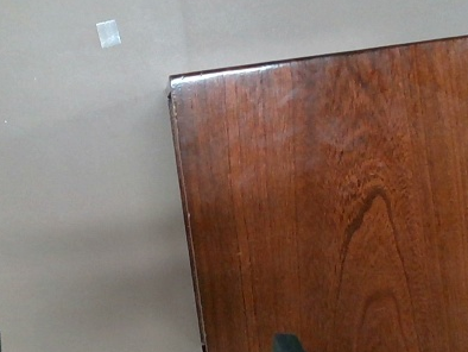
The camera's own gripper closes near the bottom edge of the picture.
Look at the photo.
**Question:** Left/right offset of the box at column 341, row 224 with respect to the end effector in mm? No need to be exact.
**Answer:** 154 mm to the right.

**Question:** Is the box at column 341, row 224 still farther away than 300 mm along the line the tool tip is pointing? Yes or no?
**Answer:** No.

